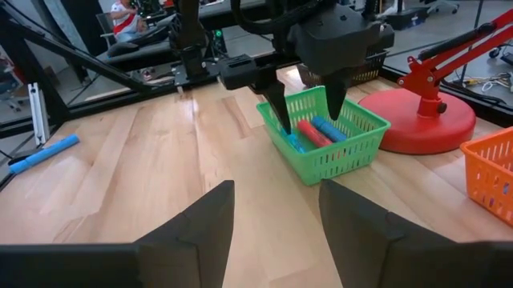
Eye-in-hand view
Q1. Is the orange bin at (489,151) on the left or right of the gripper as seen in the photo?
A1. Easy: right.

Q2. Robot, how far are your fingertips from the blue marker at (321,124) in mm? Roughly is fine.
A2. Looks like 280 mm.

Q3. How far forward of the tool tip is the orange bin at (489,151), along the tool axis in mm? Roughly is fine.
A3. It's 129 mm.

